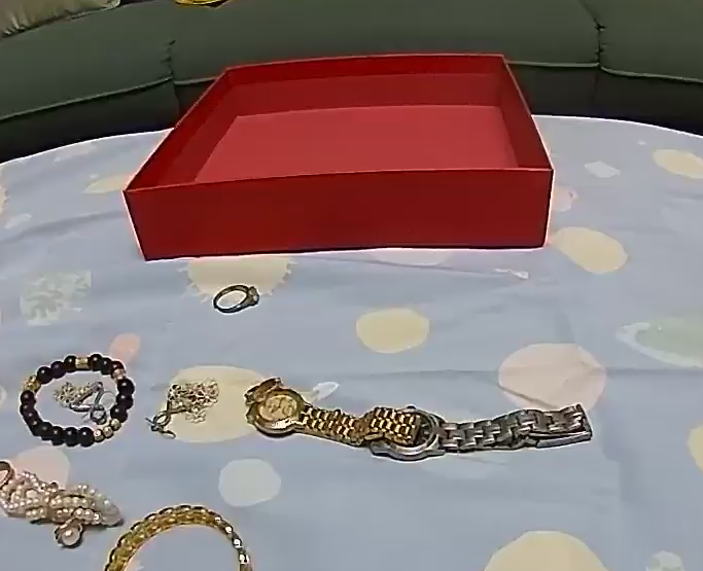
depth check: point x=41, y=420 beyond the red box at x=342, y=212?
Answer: No.
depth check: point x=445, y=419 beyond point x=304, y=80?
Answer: No.
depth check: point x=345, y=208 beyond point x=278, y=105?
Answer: No.
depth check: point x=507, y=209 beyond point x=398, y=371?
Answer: Yes.
